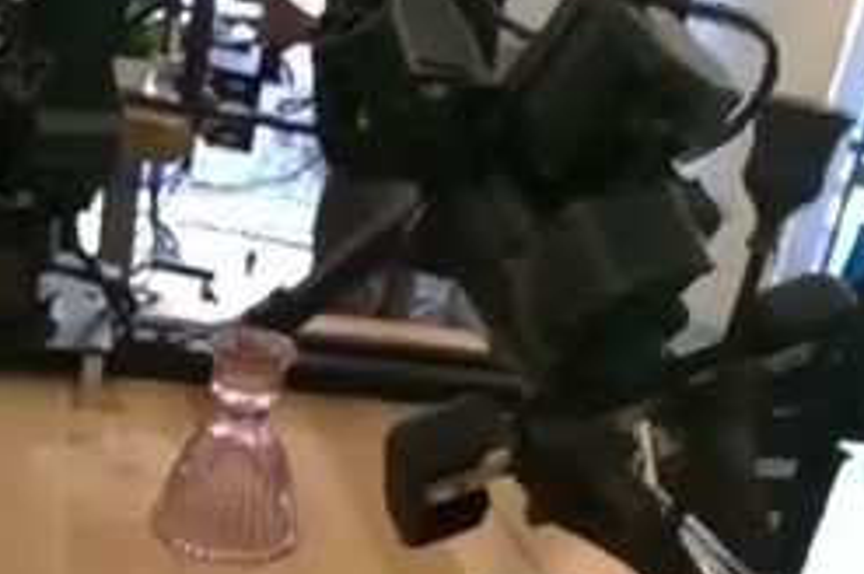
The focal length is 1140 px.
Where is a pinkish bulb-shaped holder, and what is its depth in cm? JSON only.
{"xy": [222, 516], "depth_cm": 50.6}
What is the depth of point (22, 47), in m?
0.585
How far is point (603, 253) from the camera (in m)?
0.383
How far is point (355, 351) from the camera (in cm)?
76.8
